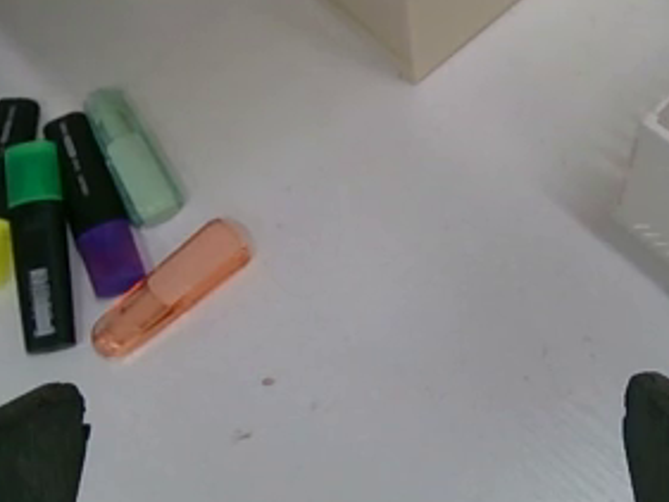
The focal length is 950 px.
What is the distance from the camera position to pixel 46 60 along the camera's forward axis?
52.3 centimetres

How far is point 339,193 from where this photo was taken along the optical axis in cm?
46.6

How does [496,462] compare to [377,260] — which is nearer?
[496,462]

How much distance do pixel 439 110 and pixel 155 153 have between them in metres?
0.145

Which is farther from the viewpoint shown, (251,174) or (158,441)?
(251,174)

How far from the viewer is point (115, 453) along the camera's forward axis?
0.429 metres

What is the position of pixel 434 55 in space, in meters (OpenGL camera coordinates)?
(0.051, 0.098, -0.473)

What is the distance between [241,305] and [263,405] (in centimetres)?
5.0

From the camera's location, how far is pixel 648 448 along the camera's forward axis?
5.24 inches

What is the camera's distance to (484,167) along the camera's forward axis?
1.512 ft

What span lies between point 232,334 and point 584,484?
0.569ft

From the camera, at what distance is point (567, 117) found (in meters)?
0.466

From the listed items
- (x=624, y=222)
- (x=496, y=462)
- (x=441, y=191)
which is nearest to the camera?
(x=496, y=462)

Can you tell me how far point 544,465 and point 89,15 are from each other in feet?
1.126

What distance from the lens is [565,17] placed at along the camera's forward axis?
489 millimetres

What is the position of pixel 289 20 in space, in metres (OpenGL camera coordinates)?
(-0.024, 0.124, -0.512)

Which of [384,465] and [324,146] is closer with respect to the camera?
[384,465]

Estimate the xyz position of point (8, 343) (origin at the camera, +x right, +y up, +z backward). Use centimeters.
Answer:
(-15.6, -4.5, -45.8)

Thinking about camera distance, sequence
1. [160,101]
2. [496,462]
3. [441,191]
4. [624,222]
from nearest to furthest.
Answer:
[496,462], [624,222], [441,191], [160,101]

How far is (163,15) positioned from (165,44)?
0.064 feet

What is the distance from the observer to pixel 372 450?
413 mm

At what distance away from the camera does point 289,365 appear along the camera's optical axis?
0.434 m

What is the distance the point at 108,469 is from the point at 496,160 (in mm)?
234
